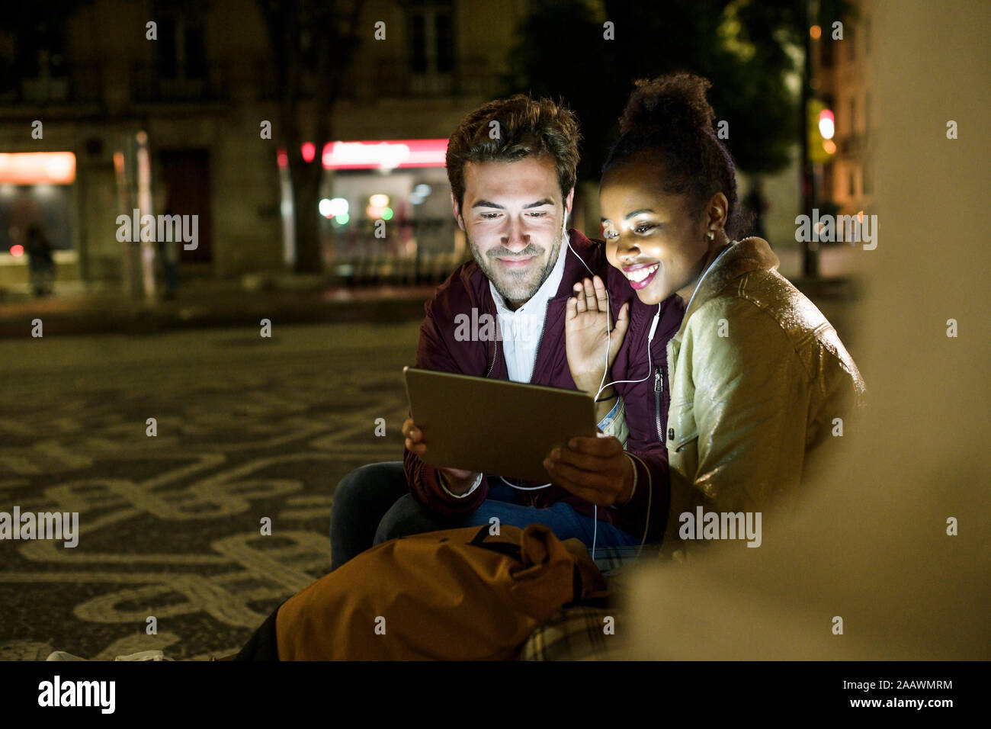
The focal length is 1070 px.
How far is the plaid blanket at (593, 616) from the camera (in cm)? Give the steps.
Edge pixels: (520, 654), (657, 545)
Physical size: about 31.7 cm
Size in the image = sqrt((657 - 520)^2 + (654 - 545)^2) = 175 px
Distance = focal length * physical size / size in the image = 1070 * 31.7 / 175 = 193.8 cm
